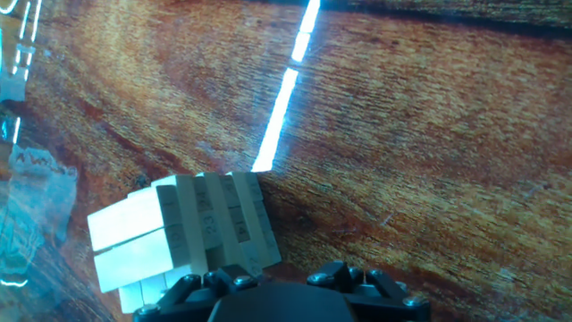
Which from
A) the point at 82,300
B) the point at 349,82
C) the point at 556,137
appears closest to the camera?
the point at 556,137

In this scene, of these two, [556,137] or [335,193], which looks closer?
[556,137]

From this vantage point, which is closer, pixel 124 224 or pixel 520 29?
pixel 520 29

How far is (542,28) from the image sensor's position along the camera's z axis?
0.22 m

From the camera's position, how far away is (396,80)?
0.883ft

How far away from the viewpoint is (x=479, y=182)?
24.1cm

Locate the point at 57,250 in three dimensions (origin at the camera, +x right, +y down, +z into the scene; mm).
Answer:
(-287, 116, 504)

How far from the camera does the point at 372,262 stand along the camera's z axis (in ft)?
0.91

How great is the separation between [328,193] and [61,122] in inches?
14.96

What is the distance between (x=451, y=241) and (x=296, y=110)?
144 mm

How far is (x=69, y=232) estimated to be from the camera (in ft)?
1.61

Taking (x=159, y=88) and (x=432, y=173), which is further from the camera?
(x=159, y=88)

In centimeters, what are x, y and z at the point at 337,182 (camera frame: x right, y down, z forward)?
(3.5, 1.8, 29.3)

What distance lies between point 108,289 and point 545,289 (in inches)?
10.47

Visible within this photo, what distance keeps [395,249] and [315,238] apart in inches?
2.39

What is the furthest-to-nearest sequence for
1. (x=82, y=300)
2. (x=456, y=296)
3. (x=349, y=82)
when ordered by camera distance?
(x=82, y=300) → (x=349, y=82) → (x=456, y=296)

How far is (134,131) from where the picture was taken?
423mm

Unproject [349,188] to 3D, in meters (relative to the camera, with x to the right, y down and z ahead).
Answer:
(0.043, 0.022, 0.287)

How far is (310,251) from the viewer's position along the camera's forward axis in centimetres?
30.4

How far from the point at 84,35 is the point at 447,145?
429 millimetres

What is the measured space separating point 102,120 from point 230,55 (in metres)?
0.19

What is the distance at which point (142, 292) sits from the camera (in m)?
0.27

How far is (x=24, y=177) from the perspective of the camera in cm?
55.4
